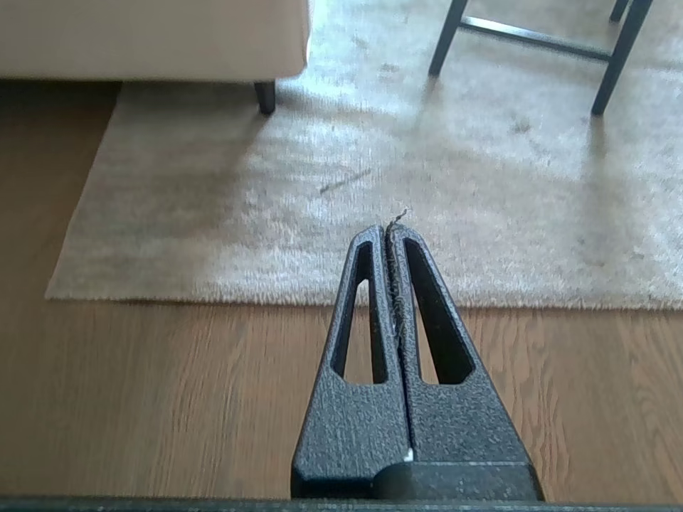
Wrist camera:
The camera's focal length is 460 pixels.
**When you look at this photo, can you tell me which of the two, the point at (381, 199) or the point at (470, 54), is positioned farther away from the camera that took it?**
The point at (470, 54) is further.

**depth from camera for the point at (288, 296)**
I'd estimate 77.6 centimetres.

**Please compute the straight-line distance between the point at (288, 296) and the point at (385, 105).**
Around 49.0 centimetres, point to point.

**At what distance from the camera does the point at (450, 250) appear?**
About 81.8 centimetres.

